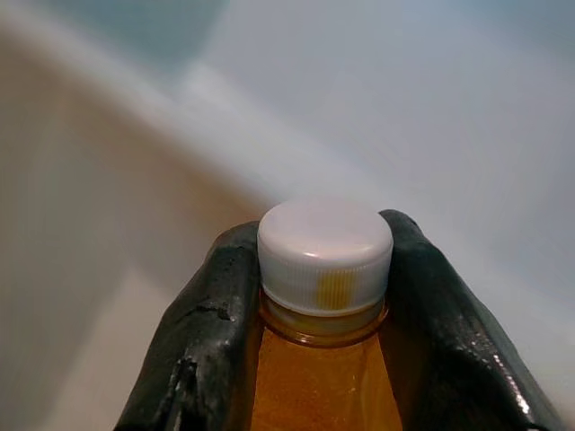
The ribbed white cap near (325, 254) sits 6.8 cm from the camera.
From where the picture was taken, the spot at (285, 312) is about 7.1 cm away.
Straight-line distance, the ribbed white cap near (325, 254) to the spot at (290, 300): 1.2 cm.
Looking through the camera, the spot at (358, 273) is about 6.8 cm away.
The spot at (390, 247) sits 7.2 cm from the camera.
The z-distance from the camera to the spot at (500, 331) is 6.1 cm.
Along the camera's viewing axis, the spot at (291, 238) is 7.2 cm out.
